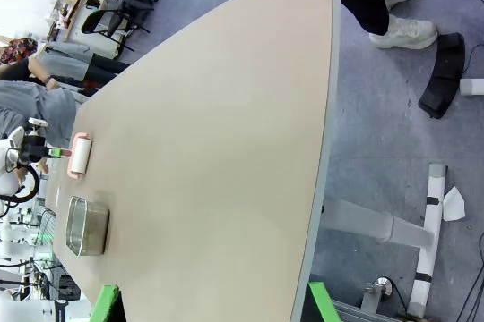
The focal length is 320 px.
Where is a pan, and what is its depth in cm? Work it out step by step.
Location: (86, 224)
Edges: (83, 256), (90, 201)
Size in the image = sqrt((90 - 83)^2 + (256 - 201)^2) = 55 px
Actual size: about 11.7 cm
Distance = focal length * actual size / size in the image = 320 * 11.7 / 55 = 68.1 cm
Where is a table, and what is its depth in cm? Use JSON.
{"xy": [228, 148], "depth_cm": 38.8}
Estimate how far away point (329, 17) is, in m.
0.287
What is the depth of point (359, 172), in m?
1.159
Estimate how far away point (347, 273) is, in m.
1.142
